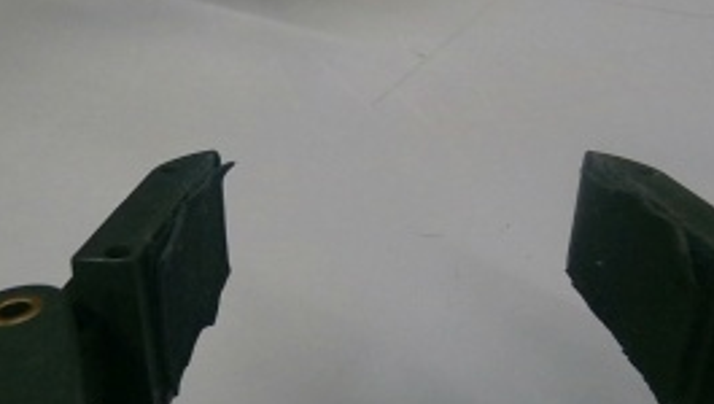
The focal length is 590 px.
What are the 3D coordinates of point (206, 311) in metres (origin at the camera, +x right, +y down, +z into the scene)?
(-0.023, 0.017, 0.091)

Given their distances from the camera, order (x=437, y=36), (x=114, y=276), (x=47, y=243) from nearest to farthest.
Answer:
(x=114, y=276) < (x=47, y=243) < (x=437, y=36)

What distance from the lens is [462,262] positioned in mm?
173

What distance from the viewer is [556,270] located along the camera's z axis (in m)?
0.168

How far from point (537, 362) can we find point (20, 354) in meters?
0.120

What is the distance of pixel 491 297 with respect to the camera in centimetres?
16.3

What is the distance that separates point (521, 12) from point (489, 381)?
0.206 metres

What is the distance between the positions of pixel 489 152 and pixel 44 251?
6.12 inches

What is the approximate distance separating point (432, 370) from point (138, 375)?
91mm

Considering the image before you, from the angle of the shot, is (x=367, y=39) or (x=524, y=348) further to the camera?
(x=367, y=39)

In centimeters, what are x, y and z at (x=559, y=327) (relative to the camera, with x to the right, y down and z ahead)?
(5.3, 3.3, 15.4)

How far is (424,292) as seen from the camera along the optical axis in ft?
0.545

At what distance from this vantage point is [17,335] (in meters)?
0.063

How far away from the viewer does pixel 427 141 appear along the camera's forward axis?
0.218m

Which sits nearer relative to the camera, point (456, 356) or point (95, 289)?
point (95, 289)

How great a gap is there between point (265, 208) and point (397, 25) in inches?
5.52

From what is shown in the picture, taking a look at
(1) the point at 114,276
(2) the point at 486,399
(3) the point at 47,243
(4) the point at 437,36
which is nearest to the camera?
(1) the point at 114,276

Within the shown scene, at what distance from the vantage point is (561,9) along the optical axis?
0.288 metres

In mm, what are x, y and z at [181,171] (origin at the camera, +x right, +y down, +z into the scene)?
(-28, -5, 92)

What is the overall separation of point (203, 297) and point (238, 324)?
0.256ft

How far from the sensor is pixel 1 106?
0.878 ft

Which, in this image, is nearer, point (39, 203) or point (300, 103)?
point (39, 203)

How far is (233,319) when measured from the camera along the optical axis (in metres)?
0.166
